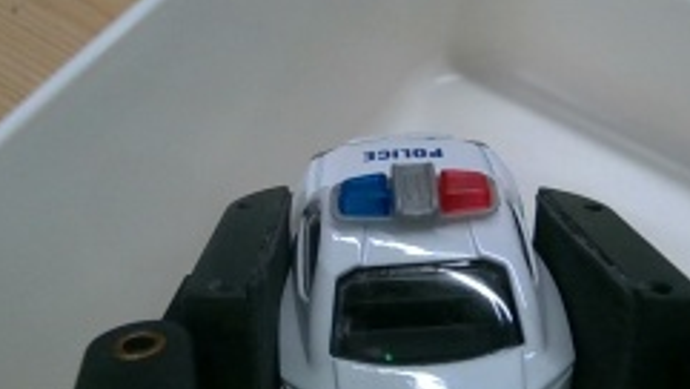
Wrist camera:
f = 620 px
1. Could you estimate how far the surface at (493,304) is from the camera?
8.5 cm
2. Measure how far the surface at (176,164) and the surface at (264,384) are from each other.
7.7 cm
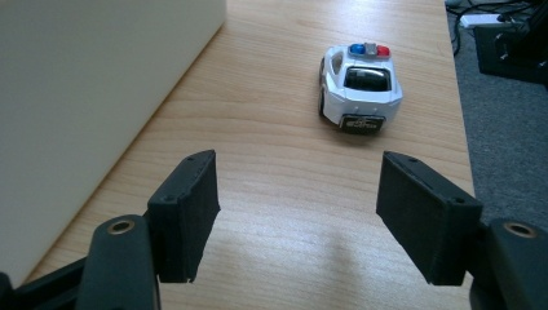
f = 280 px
3. Could you estimate how far the surface at (526,85) is from the camera?
111.7 cm
4. Measure how far the surface at (313,190) and the surface at (52,246) are from each other.
12.6 cm
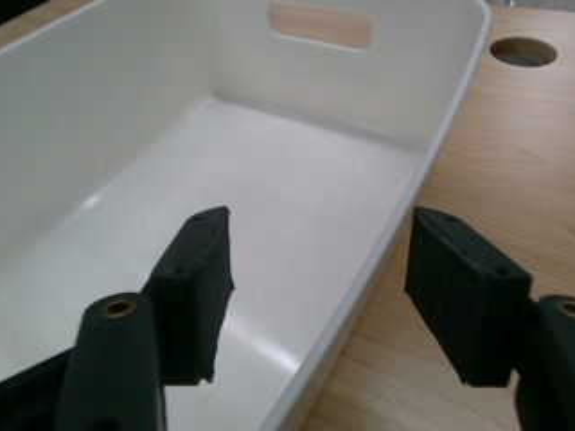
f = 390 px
5. Could you estimate how far the surface at (441,187) is from the camera?
23.3 cm
6. Measure how far the surface at (451,270) and the surface at (187,182) are from each other.
20.4 cm
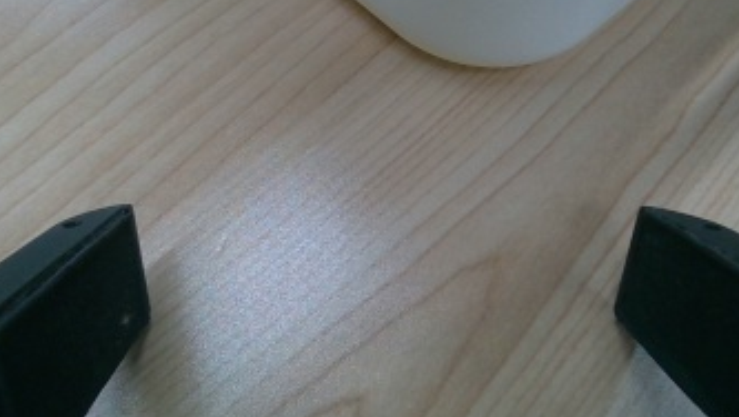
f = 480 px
7. Could you estimate how far the surface at (45,98) is from the camera?
12.5 cm
8. Measure how far the surface at (171,16) and the surface at (396,160) are from each other.
7.8 cm
